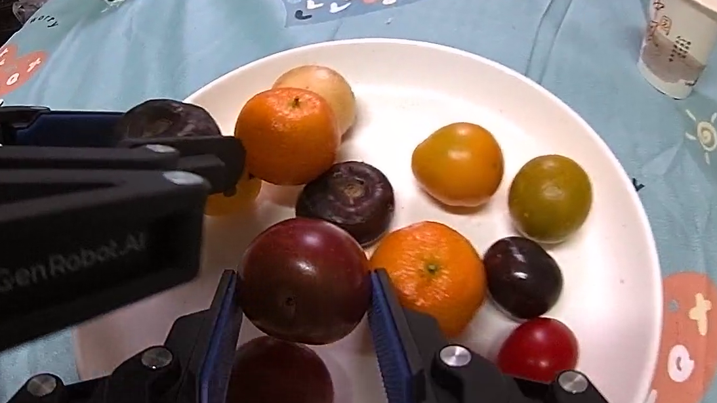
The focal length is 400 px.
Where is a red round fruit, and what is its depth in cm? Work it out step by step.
Pixel: (303, 272)
Endpoints: (240, 281), (369, 281)
Size in pixels = 369 - 240 = 129 px
Real size ≈ 3.6 cm
Distance from the camera = focal length · real size / size in pixels = 400 · 3.6 / 129 = 11.2 cm
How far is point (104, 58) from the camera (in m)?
0.325
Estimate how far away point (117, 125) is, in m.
0.138
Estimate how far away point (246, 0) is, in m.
0.334
